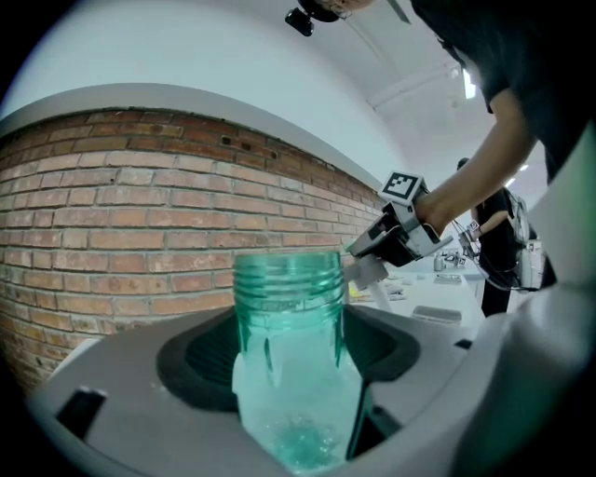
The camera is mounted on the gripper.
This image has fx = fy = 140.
(1) Could you estimate how far the bottle at pixel 289,317 is from the camera?
Solution: The depth is 6.5 cm.
(2) Estimate how far from the lens the spot at 224,170 is.
Solution: 40.7 cm or so.
(3) Where along the depth axis is the spot at 297,138, counting from the camera?
Solution: I'd say 49.6 cm.
